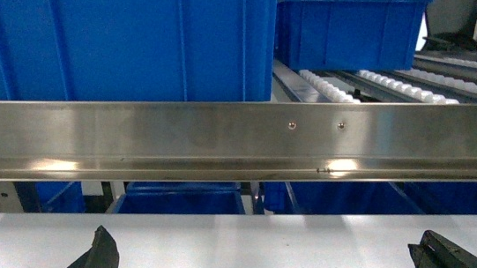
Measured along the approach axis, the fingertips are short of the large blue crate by 325 mm.
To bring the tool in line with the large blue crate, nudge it left.
